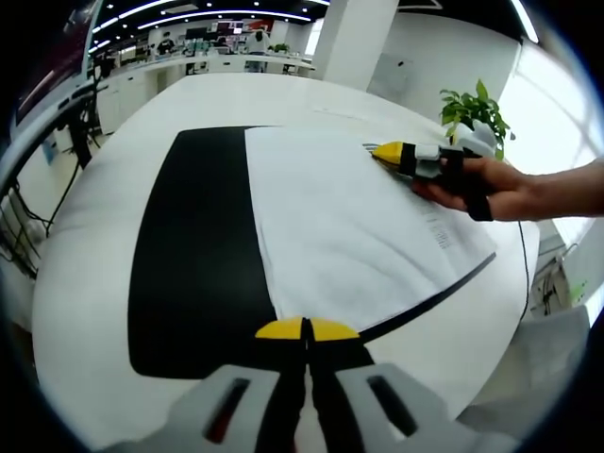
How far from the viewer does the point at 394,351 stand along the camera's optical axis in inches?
4.65

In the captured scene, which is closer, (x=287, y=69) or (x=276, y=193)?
(x=276, y=193)

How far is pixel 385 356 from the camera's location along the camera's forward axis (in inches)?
4.53

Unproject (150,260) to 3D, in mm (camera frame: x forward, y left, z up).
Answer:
(120, 121, -27)

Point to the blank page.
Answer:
(330, 216)

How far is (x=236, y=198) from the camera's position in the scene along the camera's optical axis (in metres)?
0.181

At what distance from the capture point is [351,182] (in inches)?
9.02

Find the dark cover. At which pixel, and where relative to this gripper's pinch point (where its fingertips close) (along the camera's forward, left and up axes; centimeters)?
[188, 255], offset (1.8, 9.3, 3.6)

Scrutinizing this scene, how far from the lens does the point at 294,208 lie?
185mm

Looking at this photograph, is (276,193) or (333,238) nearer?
(333,238)

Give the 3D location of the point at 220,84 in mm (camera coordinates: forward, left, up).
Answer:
(492, 278, 469)

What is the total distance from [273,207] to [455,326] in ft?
0.722

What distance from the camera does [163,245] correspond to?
13.2cm

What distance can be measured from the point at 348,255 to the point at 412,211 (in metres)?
0.119

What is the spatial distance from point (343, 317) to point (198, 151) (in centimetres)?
24.7

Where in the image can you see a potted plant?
[472, 109]

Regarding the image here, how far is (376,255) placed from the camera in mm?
165

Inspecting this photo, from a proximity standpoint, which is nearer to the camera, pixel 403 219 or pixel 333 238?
pixel 333 238

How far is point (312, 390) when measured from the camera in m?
0.066
